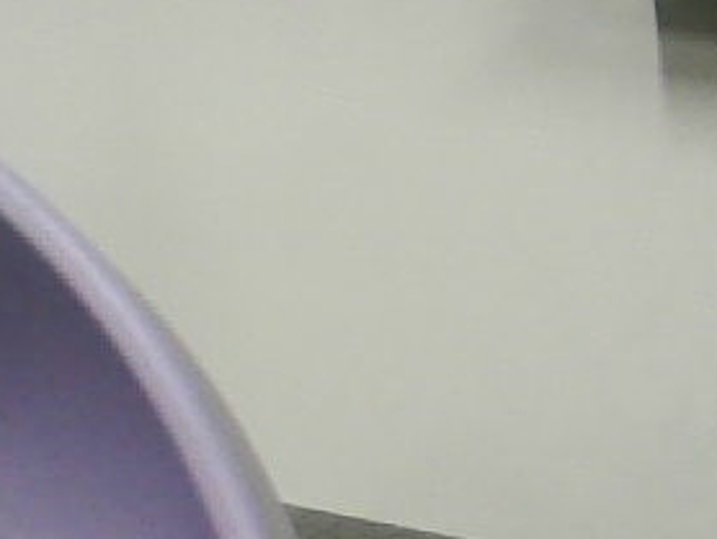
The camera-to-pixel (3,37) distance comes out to 662 millimetres.
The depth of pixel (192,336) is 692 millimetres.
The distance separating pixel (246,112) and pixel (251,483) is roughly 571 millimetres.
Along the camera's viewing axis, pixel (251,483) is 90 millimetres out.
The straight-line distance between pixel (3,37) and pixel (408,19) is 210 millimetres.
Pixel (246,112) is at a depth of 651 millimetres.
